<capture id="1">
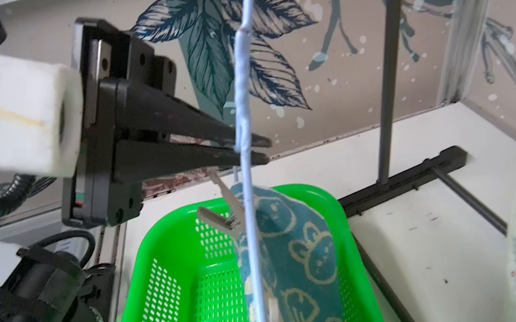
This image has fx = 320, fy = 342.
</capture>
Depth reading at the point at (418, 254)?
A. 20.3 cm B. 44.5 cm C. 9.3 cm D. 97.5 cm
B

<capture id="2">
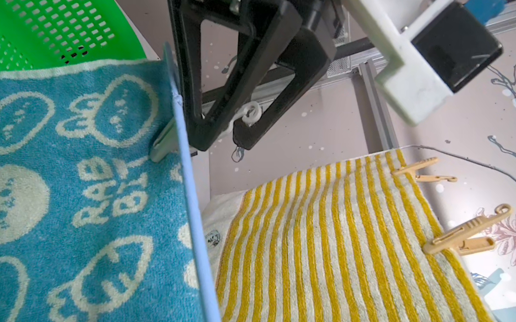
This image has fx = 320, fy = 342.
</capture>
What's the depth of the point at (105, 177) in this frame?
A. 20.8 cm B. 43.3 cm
A

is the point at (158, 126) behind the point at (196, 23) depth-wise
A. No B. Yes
B

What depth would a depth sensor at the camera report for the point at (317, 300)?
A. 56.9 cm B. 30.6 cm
B

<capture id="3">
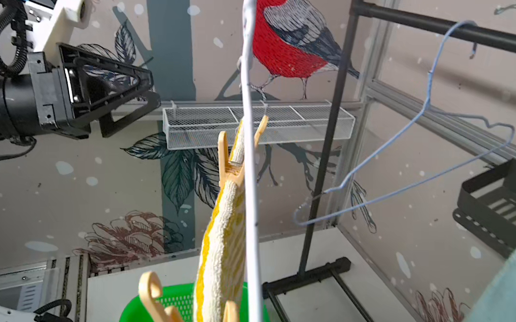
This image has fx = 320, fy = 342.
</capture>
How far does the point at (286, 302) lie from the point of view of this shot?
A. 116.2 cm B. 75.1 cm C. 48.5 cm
B

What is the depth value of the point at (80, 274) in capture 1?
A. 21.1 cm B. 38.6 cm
B

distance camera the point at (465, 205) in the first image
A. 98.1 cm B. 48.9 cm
B

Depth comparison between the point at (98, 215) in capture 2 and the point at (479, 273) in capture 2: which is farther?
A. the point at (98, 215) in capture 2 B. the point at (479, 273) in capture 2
B

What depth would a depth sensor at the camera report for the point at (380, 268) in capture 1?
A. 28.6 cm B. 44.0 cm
B

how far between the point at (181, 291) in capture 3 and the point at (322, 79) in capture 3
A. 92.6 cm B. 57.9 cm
B

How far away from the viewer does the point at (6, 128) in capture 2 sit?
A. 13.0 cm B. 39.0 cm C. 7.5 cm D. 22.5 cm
D

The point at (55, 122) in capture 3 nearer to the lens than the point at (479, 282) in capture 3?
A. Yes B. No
A

